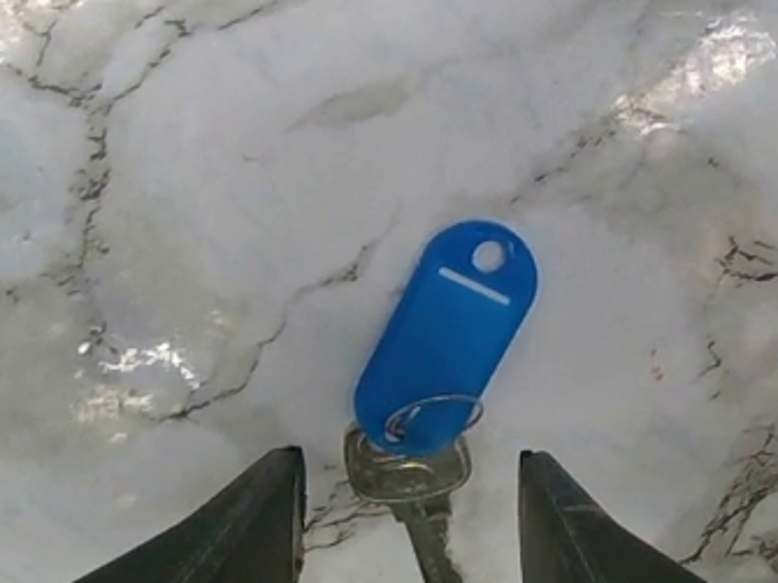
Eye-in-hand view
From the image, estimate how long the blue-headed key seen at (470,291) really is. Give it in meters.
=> 0.049
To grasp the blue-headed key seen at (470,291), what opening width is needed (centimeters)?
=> 2.2
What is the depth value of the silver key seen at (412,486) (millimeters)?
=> 186
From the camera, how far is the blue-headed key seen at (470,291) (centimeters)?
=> 16.6
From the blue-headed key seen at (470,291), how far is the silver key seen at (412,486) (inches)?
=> 1.8
